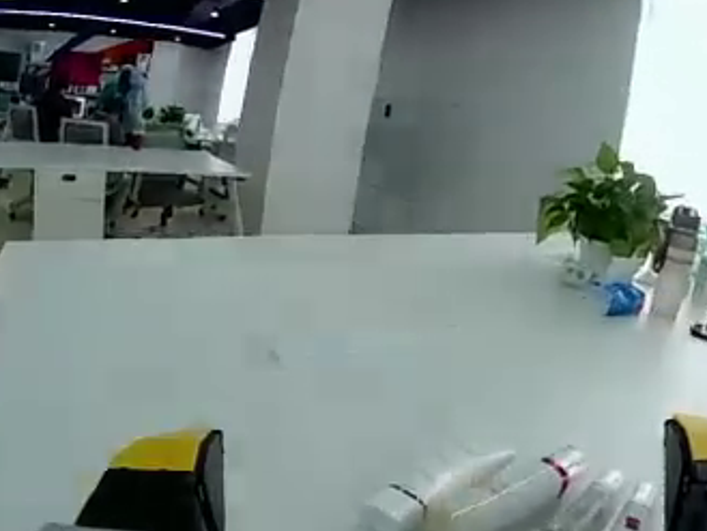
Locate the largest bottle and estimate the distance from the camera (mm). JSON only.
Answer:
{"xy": [508, 508], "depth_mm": 314}

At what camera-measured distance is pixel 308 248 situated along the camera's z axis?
43.83 inches

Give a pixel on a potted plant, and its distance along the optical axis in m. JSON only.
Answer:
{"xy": [604, 207], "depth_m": 0.984}

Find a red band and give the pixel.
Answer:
(564,463)

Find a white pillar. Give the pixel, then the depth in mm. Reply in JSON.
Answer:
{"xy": [321, 67], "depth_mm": 2666}

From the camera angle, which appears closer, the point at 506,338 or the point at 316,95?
the point at 506,338

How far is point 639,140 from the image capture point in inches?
83.59

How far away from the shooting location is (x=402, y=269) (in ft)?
3.399

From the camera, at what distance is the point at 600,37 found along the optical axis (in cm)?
221.5

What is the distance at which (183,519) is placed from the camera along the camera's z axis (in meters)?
0.074

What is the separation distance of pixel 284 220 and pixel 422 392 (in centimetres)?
248.1

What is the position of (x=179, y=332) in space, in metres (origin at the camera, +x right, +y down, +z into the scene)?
(-0.245, 0.095, 0.600)

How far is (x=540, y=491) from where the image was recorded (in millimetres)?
328

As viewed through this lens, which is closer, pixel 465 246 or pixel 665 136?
pixel 465 246

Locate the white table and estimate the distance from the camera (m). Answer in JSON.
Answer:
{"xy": [267, 347], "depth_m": 0.603}

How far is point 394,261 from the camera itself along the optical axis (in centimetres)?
110.9

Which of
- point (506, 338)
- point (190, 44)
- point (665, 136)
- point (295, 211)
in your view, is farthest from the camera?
point (190, 44)

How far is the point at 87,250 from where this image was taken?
2.762 ft

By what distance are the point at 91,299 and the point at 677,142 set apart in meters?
2.620

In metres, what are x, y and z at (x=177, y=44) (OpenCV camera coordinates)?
(-2.602, -2.967, 5.496)

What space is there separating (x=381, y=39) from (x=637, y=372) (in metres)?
2.784

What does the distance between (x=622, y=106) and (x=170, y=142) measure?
3.222 m
